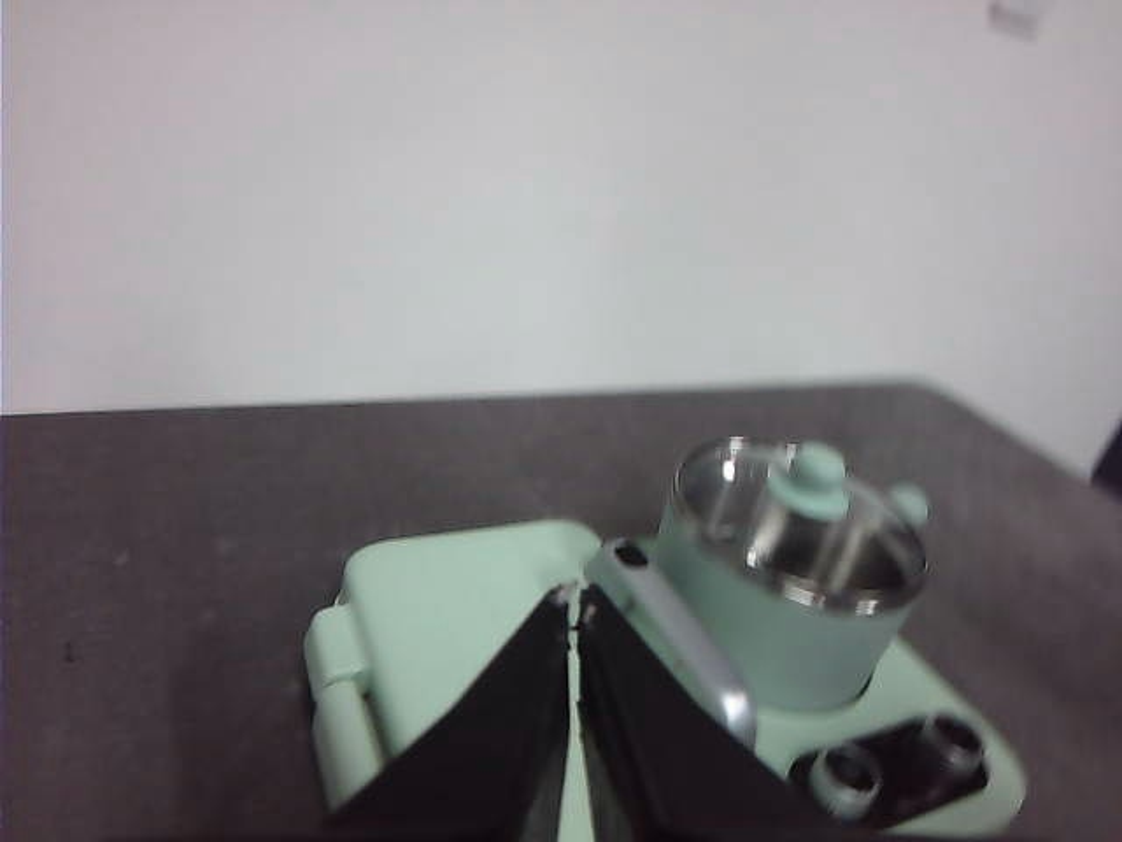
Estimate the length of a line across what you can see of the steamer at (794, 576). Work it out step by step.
Actual size: about 14.5 cm
Edges: (664, 514), (900, 627)
Size in the image = sqrt((900 - 664)^2 + (627 - 514)^2) = 262 px
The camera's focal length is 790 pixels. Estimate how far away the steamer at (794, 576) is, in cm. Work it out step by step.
Distance = focal length * actual size / size in the image = 790 * 14.5 / 262 = 43.7 cm
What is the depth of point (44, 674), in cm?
44.8
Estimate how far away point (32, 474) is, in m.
0.589
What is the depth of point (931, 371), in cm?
116.7
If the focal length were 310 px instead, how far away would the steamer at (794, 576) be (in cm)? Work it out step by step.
Distance = focal length * actual size / size in the image = 310 * 14.5 / 262 = 17.2 cm
